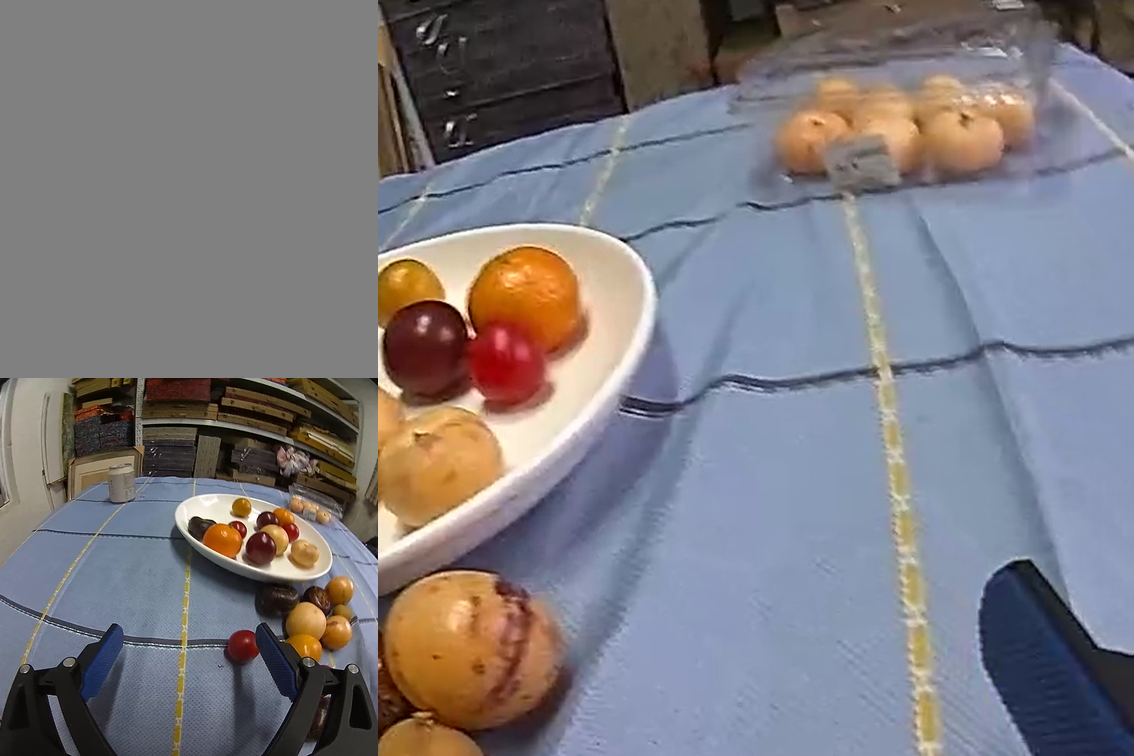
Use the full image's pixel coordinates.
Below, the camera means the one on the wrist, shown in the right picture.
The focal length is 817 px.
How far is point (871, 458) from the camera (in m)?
0.25
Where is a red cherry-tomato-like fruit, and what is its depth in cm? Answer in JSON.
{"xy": [507, 363], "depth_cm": 30.4}
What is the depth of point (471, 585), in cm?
18.7
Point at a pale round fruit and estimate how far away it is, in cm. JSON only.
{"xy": [473, 649], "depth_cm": 17.7}
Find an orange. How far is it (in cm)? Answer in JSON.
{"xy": [527, 300], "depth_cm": 32.7}
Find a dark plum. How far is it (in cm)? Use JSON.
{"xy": [423, 346], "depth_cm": 32.3}
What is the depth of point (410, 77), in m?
1.43
